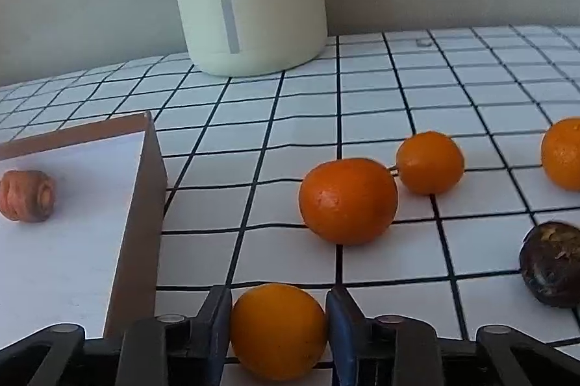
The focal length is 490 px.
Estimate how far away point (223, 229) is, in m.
0.242
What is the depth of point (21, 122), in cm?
42.3
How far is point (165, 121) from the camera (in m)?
0.365
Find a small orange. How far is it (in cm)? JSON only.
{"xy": [278, 326], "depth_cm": 13.7}
